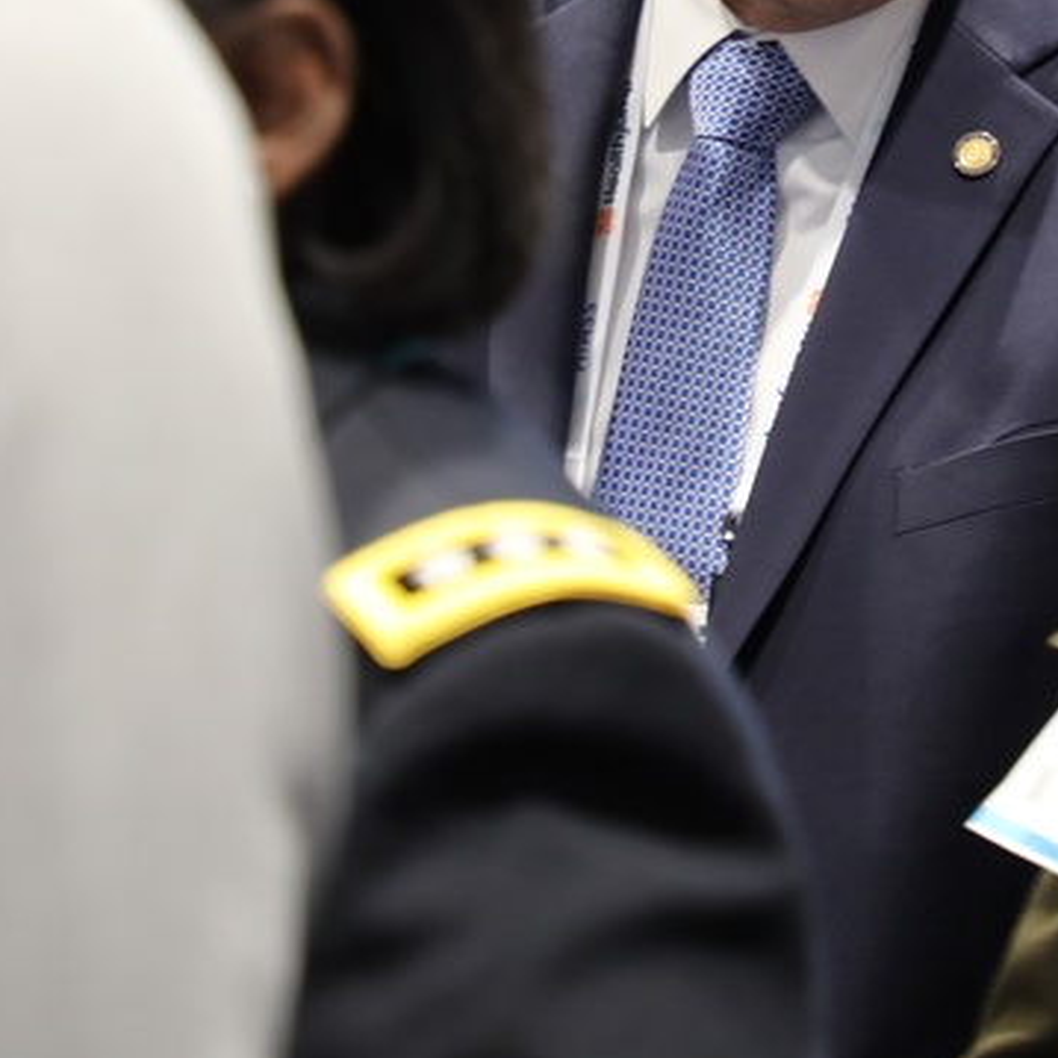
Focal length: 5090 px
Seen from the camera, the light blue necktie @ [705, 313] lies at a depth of 2.64 m.
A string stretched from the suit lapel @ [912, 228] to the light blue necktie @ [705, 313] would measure 0.12 m.
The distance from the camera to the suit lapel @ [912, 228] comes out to 2.63 m.
